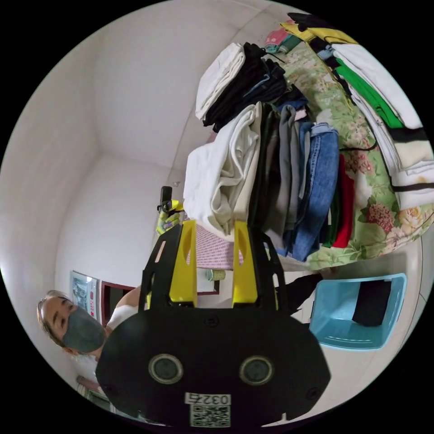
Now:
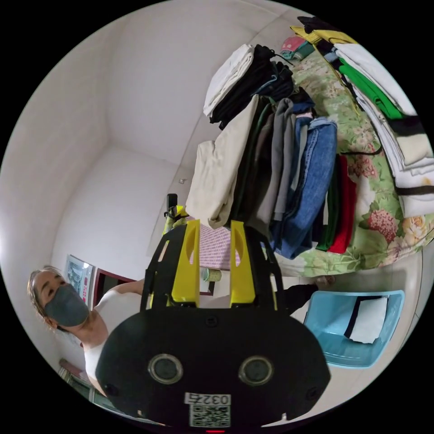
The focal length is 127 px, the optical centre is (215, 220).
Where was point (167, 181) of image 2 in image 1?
[161, 183]
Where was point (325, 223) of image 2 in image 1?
[329, 224]
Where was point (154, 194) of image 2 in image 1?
[150, 200]
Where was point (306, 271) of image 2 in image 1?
[312, 265]
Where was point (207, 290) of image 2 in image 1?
[212, 289]
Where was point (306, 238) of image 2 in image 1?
[315, 242]
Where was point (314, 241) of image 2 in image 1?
[321, 242]
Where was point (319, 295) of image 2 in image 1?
[324, 284]
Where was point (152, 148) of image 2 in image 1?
[143, 154]
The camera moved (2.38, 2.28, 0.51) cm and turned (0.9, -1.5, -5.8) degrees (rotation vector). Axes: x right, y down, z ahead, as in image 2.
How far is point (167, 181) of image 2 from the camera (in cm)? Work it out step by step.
Same point in image 1: (161, 183)
Lens distortion: too large to triangulate
Estimated depth ~ 207.4 cm
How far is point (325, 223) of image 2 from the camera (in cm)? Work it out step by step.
Same point in image 1: (329, 224)
Lens distortion: too large to triangulate
Estimated depth ~ 16.0 cm
